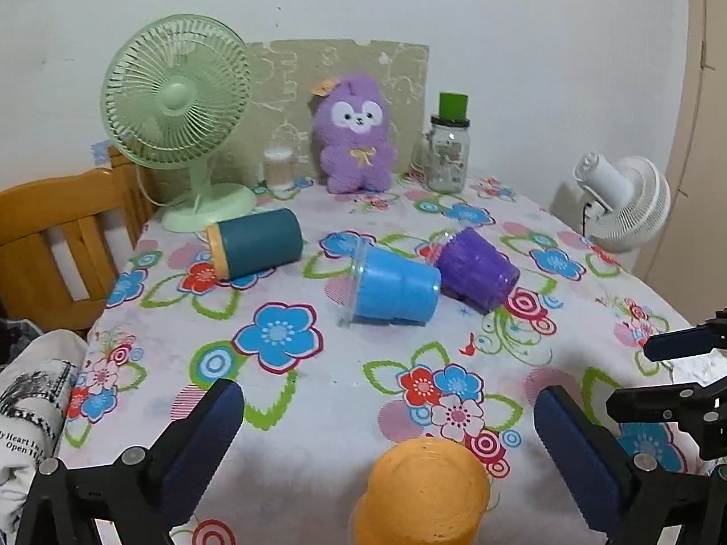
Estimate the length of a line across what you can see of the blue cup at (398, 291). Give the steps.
Physical span ≈ 8.0 cm
Edge pixels: (349, 281), (437, 299)
Apparent span = √((437 - 349)² + (299 - 281)²) = 90 px
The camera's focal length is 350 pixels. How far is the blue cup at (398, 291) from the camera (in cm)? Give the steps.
Distance = focal length × physical span / apparent span = 350 × 8.0 / 90 = 31.1 cm
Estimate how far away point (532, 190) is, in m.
0.89
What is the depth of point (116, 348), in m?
0.28
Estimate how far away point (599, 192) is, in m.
0.75
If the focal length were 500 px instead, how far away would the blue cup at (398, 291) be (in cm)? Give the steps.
Distance = focal length × physical span / apparent span = 500 × 8.0 / 90 = 44.4 cm
